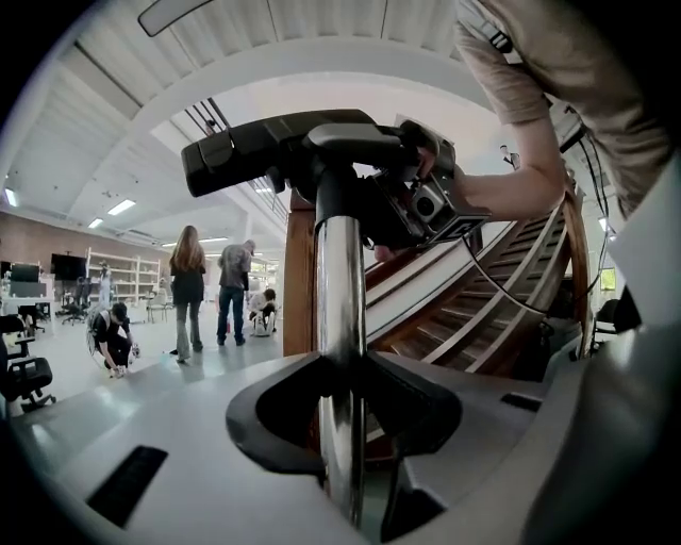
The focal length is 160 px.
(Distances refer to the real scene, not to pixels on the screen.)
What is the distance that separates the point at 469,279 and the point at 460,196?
0.52 meters

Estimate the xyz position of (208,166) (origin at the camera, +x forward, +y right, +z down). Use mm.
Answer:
(104, -122, -98)

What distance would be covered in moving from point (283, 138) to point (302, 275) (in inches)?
12.67

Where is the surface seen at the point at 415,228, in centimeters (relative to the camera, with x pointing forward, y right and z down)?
(16.1, 7.9, -4.9)

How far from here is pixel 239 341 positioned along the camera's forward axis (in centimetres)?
222.5

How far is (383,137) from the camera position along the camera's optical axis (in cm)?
10.3

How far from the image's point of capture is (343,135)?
9.8 cm

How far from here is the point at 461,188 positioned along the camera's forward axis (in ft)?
0.43

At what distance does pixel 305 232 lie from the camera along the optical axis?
1.358ft

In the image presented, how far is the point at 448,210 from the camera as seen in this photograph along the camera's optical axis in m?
0.13

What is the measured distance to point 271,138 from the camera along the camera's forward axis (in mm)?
109

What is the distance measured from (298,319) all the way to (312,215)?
0.920 feet

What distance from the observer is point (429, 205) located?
13.8 cm

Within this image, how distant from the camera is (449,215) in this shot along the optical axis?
0.13 metres

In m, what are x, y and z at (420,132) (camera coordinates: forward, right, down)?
(0.115, 0.076, -0.136)

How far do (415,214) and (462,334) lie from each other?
56.9 cm
